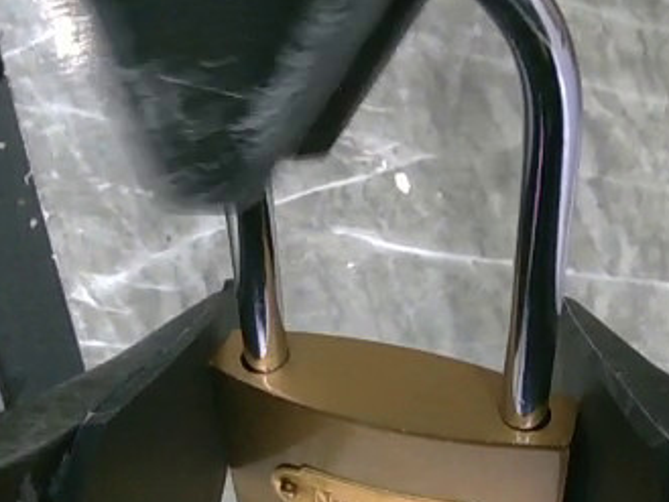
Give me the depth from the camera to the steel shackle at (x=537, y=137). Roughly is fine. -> 9 cm
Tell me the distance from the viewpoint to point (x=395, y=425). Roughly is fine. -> 11 cm
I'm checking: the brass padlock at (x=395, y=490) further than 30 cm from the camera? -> no
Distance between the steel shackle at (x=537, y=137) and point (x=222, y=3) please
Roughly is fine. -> 4 cm
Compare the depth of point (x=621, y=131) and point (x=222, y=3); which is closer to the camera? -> point (x=222, y=3)
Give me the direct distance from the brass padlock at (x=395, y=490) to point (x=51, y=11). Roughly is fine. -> 24 cm
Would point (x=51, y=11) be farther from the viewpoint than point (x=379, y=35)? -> yes
